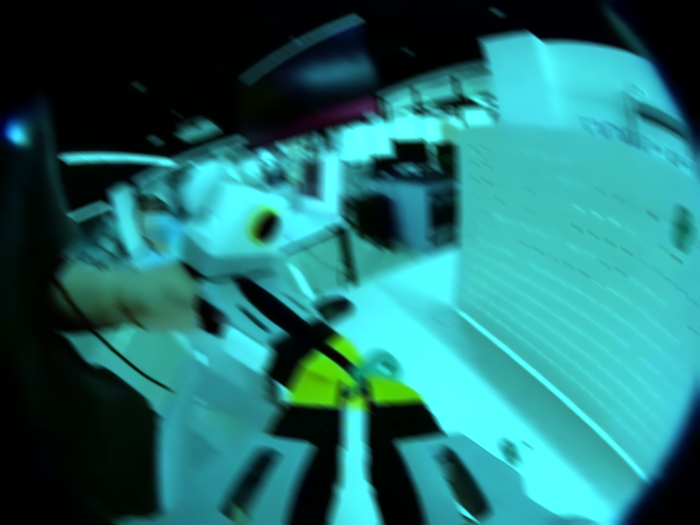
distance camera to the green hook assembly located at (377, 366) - 13.3 cm
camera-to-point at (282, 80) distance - 54.2 cm
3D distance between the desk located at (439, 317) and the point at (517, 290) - 19.5 cm
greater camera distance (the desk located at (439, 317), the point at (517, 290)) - the desk located at (439, 317)
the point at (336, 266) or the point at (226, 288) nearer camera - the point at (226, 288)
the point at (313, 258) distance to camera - 280.5 cm
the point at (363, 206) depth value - 264.9 cm
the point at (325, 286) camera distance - 231.6 cm
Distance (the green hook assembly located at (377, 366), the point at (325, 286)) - 220.6 cm
